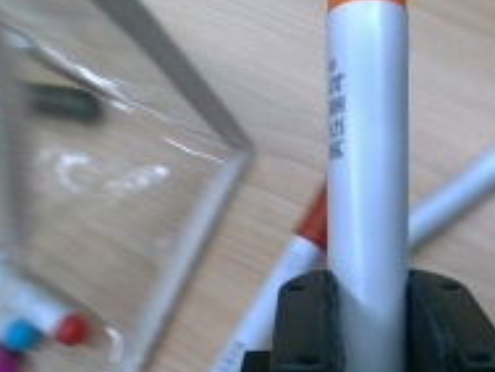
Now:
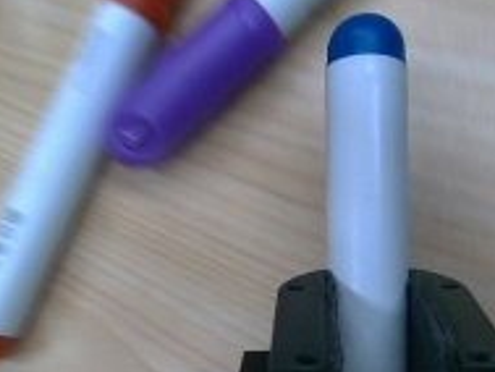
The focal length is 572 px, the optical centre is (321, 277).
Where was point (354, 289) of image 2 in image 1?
moved
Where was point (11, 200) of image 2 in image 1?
[238, 336]
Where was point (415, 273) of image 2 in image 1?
on the gripper
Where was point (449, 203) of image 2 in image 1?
hidden
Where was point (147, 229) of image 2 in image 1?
hidden
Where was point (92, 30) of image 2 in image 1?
[291, 251]
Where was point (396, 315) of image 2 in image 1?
moved
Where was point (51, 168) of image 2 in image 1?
[263, 322]
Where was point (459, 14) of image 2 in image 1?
[487, 259]
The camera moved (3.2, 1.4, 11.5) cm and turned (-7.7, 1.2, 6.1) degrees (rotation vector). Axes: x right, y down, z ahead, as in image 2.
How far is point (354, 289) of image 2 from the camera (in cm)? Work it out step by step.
Same point in image 1: it moved, so can't triangulate
Depth ≈ 9.8 cm
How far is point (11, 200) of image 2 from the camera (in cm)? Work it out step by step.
Same point in image 1: (238, 336)
Lens distortion: small
Corrected for the turn = (238, 336) rotated by (7.7, -1.2, -6.1) degrees = (229, 268)
Disparity in x = 229 - 11 = 218 px
Pixels from centre = 229 - 321 = -92 px
Depth = (focal length * move right - pixels from centre * move ahead) / disparity = (572 * 3.2 - (-92) * 11.5) / 218 = (1830.4 - (-1058)) / 218 = 2888.4 / 218 = 13.2 cm
